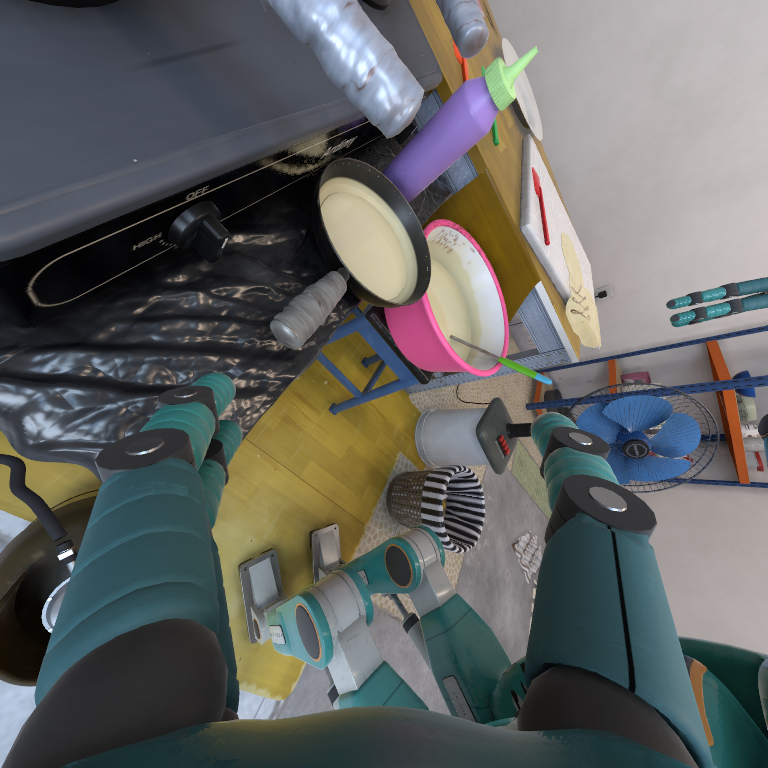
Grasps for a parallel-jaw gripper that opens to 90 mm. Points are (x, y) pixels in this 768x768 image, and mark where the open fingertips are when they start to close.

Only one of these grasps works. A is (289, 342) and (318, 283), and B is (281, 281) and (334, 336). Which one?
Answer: B

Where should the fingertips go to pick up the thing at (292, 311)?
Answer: [[284, 291], [325, 332]]

